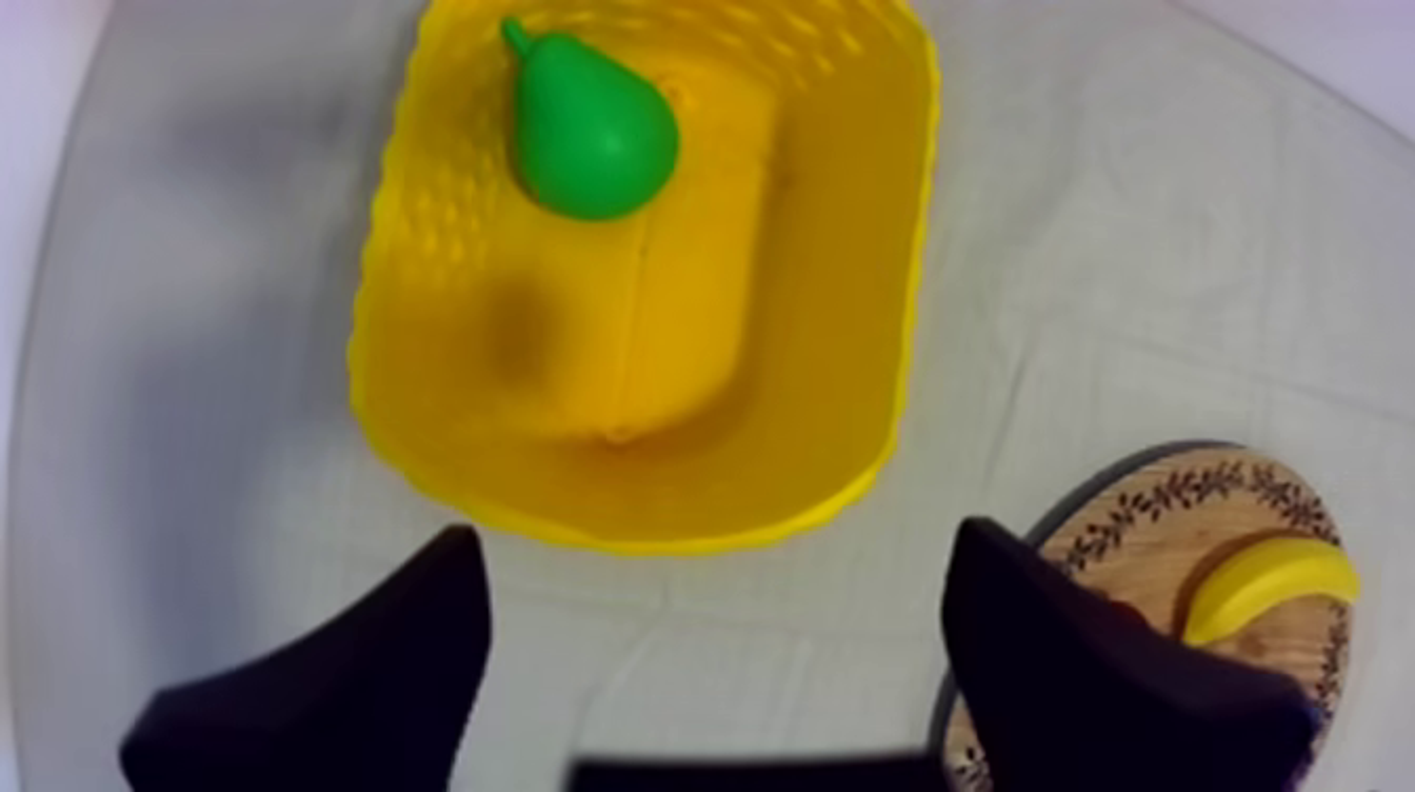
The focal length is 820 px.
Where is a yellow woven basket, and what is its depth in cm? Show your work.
Location: (872, 401)
Edges: (363, 278), (919, 278)
Apparent span = 919 - 363 = 556 px
Actual span: about 19.3 cm
Distance = focal length * actual span / apparent span = 820 * 19.3 / 556 = 28.5 cm
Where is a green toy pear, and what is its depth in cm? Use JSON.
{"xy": [590, 140], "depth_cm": 31.4}
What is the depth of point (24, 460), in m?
0.344
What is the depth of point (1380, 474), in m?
0.427
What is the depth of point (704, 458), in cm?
37.2
